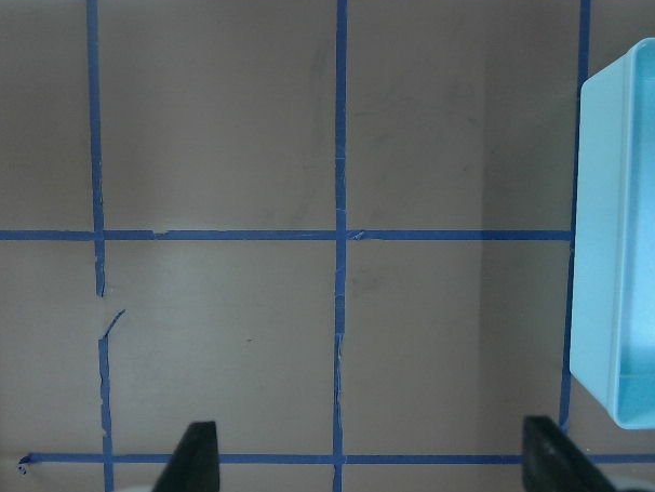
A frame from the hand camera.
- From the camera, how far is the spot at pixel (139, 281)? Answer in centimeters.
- About 52 centimeters.
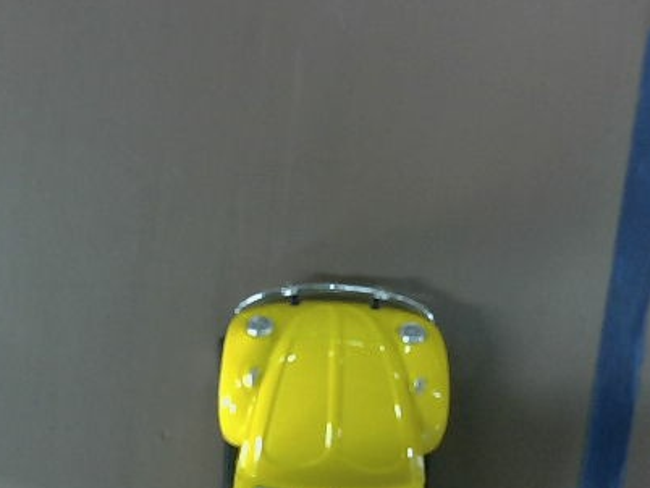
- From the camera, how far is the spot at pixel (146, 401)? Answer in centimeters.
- About 17 centimeters.
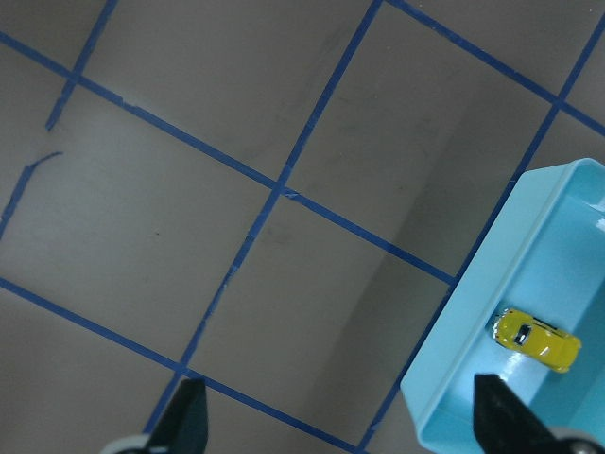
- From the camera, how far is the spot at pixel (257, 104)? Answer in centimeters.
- About 48 centimeters.
